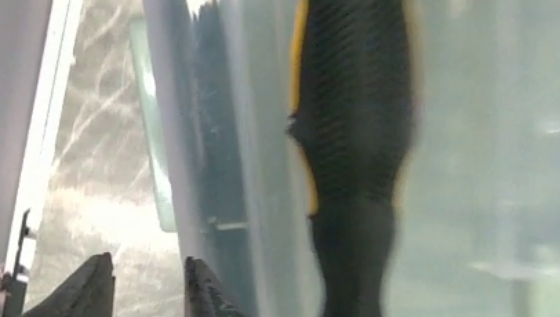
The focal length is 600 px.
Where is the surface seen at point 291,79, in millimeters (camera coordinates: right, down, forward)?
(2, -20, 158)

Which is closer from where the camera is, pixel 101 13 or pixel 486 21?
pixel 486 21

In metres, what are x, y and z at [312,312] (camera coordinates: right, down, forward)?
(0.009, 0.044, 0.171)

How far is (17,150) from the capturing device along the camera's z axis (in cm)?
39.3

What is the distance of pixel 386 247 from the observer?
0.491ft

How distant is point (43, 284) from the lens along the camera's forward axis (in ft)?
1.27

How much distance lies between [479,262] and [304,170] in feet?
0.19

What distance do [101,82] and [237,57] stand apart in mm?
227

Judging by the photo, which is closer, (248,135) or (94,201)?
(248,135)

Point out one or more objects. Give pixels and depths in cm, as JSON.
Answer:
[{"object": "black-and-yellow screwdriver", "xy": [352, 141], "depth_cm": 14.0}]

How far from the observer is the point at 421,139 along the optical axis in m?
0.17

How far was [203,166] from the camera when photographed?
6.38 inches

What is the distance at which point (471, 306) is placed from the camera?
178 millimetres

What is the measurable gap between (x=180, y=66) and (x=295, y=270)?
0.07m

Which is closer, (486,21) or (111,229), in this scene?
(486,21)

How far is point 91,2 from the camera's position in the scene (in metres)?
0.35

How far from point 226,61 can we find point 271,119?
19mm

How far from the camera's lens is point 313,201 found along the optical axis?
149 millimetres
